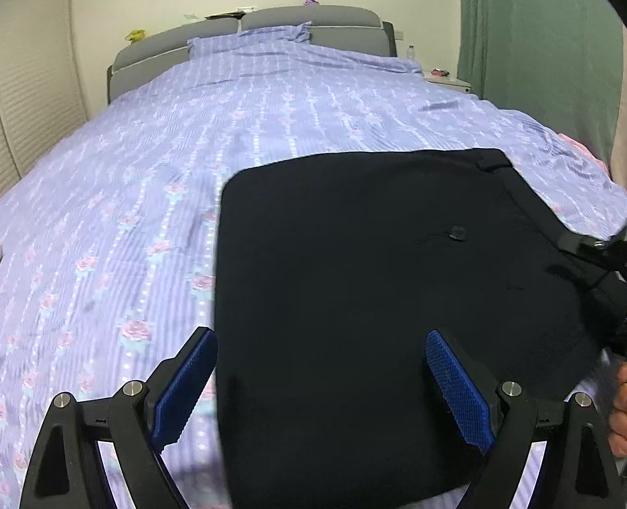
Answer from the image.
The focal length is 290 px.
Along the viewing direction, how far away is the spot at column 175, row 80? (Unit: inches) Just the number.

39.8

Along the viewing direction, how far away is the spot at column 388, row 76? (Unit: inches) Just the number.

36.0

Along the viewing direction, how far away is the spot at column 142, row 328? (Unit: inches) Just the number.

6.7

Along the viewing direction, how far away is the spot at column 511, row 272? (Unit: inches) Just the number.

6.8

